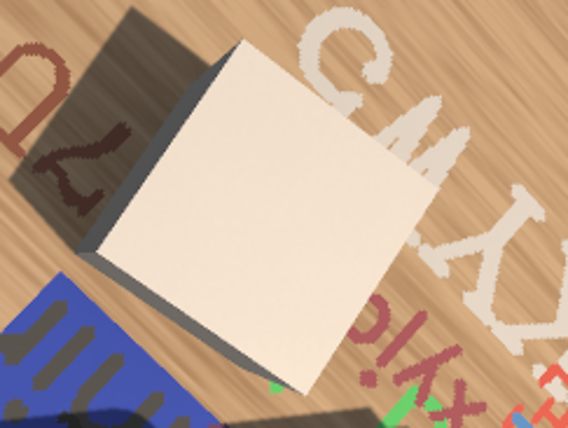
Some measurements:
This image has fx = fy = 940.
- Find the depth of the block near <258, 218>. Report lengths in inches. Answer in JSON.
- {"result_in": 4.6}
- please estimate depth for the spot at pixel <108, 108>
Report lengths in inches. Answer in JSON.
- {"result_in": 5.6}
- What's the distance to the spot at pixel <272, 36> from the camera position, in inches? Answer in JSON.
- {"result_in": 6.0}
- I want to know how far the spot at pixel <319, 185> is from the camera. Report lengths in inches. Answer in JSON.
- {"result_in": 4.7}
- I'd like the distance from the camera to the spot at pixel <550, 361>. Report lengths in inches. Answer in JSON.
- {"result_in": 6.5}
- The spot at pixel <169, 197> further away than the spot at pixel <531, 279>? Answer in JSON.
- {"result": false}
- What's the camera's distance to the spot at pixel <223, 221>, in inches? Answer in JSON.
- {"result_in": 4.5}
